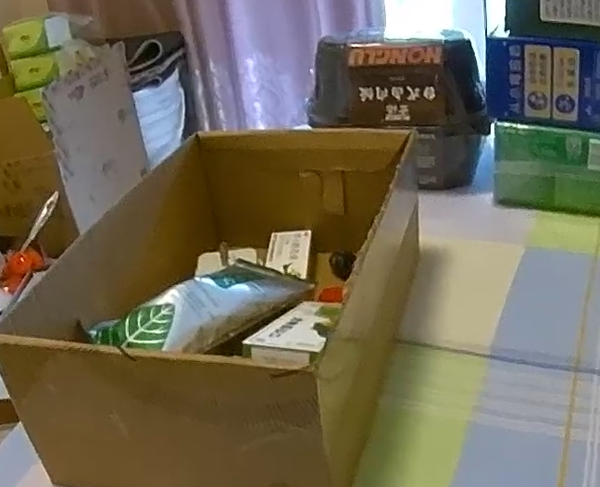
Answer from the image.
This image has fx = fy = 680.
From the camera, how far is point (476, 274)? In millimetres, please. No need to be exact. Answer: 629 millimeters.
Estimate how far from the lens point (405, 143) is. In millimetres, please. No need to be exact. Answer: 607 millimeters.
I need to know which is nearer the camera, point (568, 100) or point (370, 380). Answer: Point (370, 380).
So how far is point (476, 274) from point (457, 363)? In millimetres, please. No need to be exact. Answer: 131 millimeters.
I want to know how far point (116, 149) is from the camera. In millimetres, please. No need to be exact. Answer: 1537 millimeters.
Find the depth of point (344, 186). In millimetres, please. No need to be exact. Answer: 643 millimeters.
